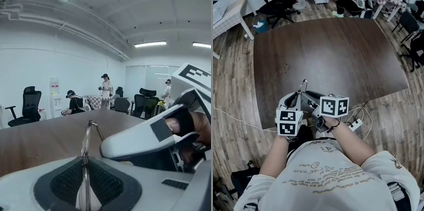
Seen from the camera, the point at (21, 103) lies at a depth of 1.48m.
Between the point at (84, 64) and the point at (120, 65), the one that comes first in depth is the point at (84, 64).
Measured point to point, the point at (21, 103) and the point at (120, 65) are 4.85m apart.
